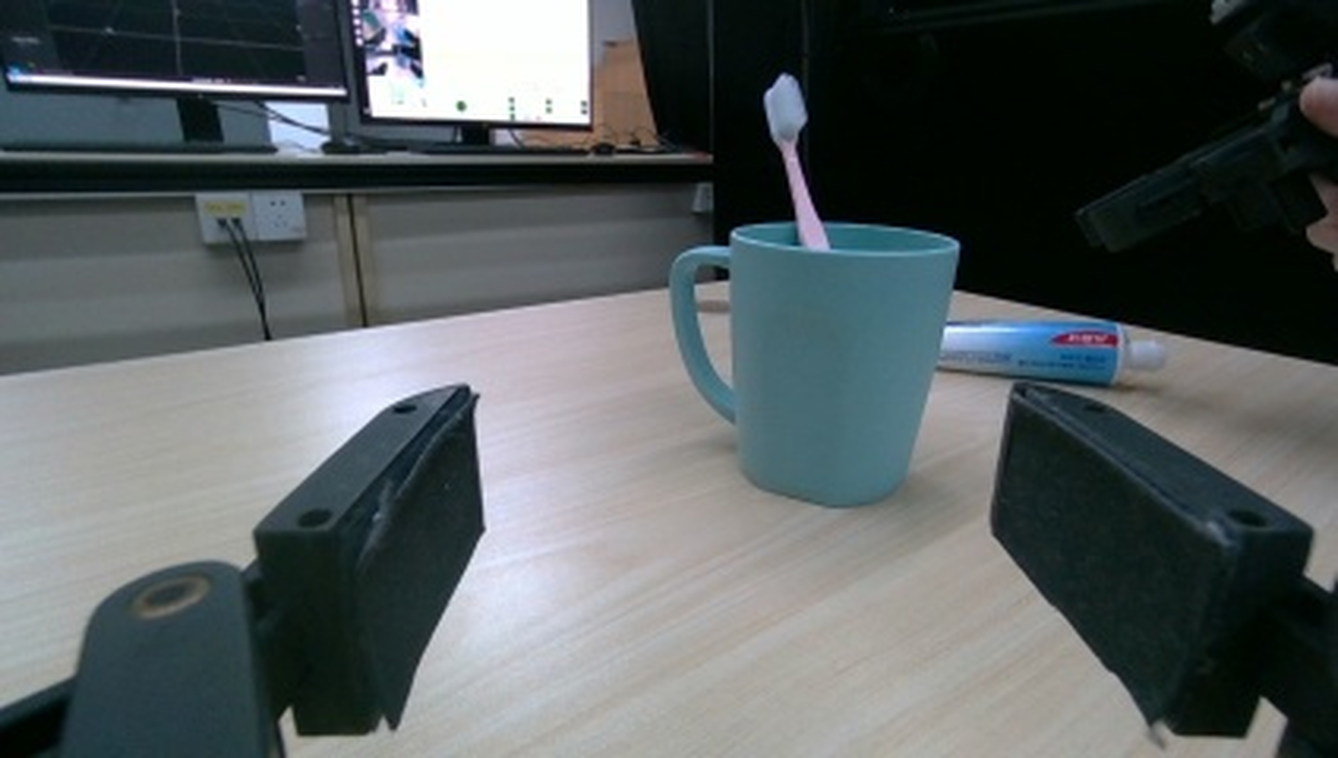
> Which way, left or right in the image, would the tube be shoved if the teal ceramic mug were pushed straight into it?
right
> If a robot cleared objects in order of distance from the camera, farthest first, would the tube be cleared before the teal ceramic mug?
yes
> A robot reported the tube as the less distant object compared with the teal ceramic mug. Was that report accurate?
no
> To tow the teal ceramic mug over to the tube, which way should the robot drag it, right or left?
right
